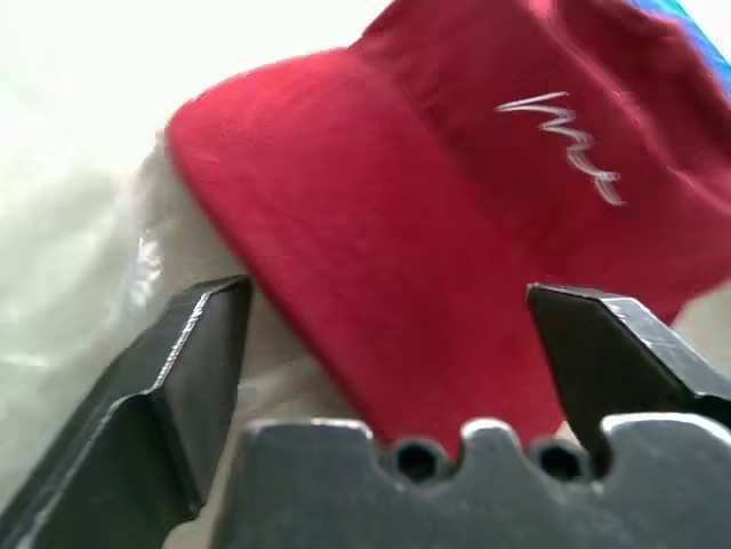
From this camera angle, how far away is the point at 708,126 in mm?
149

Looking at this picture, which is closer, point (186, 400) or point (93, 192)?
point (186, 400)

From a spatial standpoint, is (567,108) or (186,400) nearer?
(186,400)

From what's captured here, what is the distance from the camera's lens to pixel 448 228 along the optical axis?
0.439 ft

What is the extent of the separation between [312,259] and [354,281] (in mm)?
12

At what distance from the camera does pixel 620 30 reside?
5.73 inches

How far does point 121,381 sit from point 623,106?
0.500 feet

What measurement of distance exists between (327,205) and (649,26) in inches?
4.86

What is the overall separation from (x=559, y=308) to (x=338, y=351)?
0.158ft

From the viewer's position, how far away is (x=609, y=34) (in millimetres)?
145

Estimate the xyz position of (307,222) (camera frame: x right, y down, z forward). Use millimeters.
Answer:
(-13, -13, 118)

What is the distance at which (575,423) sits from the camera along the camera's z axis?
0.271ft

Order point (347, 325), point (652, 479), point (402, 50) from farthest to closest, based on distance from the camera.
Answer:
point (402, 50), point (347, 325), point (652, 479)

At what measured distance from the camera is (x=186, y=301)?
0.078 m

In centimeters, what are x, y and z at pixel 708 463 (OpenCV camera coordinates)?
(3.8, 2.1, 4.9)

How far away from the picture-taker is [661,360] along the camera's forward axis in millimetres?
63

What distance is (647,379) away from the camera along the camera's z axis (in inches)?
2.52

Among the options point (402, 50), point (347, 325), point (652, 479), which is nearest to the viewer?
point (652, 479)

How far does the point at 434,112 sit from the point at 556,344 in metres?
0.091

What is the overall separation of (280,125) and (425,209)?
49 mm

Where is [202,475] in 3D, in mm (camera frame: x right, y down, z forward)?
(-25, 32, 70)

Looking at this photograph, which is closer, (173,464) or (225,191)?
(173,464)

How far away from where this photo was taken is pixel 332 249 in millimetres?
117
